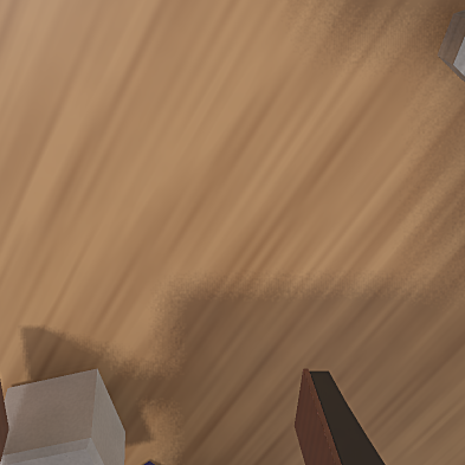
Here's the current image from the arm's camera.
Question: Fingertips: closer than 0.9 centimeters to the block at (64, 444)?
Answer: Nope.

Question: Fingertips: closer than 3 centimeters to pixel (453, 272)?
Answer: Nope.

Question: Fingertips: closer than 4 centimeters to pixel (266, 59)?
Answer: Nope.

